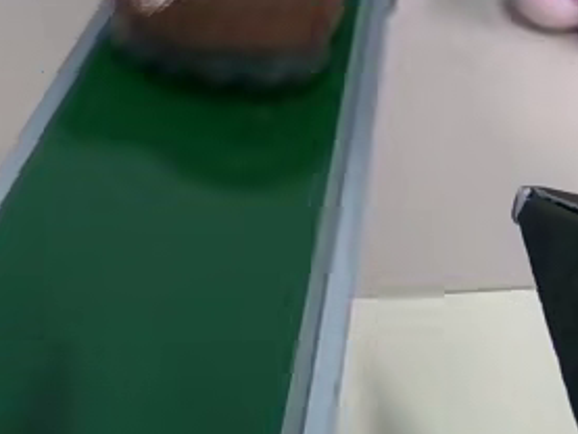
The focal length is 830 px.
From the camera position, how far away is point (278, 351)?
0.496 ft

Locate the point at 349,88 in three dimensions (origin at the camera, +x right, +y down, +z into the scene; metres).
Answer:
(0.014, -0.031, 0.201)

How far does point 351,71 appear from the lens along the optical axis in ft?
0.673

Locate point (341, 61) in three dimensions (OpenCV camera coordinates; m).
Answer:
(0.013, -0.039, 0.206)

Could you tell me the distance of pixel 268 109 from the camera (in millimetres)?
197

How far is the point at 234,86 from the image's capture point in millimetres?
204

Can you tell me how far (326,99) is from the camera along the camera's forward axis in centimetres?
19.8

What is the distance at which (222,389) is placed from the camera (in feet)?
0.473

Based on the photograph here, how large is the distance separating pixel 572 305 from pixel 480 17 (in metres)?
0.292

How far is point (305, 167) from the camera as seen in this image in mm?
183

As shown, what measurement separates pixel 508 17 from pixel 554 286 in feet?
0.957

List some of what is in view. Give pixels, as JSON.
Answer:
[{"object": "green conveyor belt", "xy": [138, 364]}]

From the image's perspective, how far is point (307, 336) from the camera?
0.506ft
